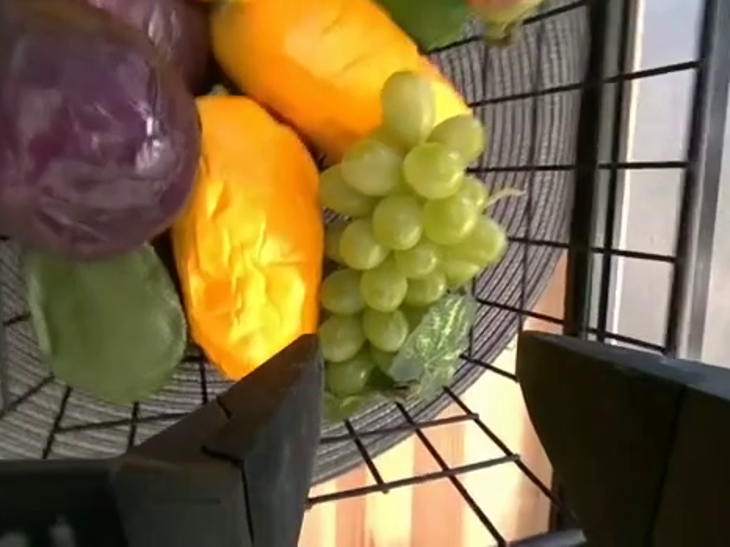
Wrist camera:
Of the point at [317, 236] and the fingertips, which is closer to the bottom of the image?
The fingertips are nearer the bottom of the image than the point at [317, 236].

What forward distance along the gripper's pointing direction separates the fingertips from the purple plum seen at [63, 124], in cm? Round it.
Estimated 2cm.

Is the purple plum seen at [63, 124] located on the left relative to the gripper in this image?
yes

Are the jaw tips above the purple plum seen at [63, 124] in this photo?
No.

